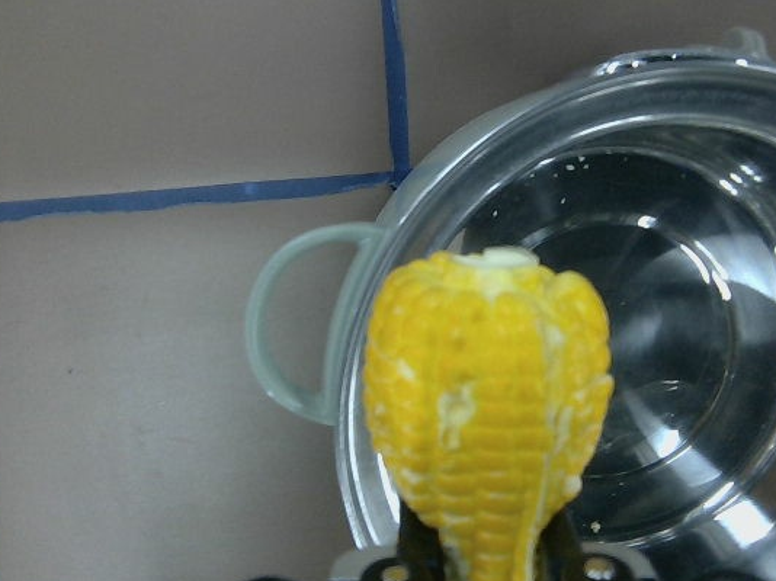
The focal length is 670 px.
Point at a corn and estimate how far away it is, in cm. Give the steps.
Pixel: (488, 385)
Endpoints: (371, 434), (599, 434)
Span in the image = 599 - 371 = 228 px
True span ≈ 4.7 cm
Distance = focal length × true span / span in the image = 670 × 4.7 / 228 = 13.8 cm
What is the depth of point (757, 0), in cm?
34.1
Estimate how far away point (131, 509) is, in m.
0.372
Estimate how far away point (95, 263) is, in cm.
35.0
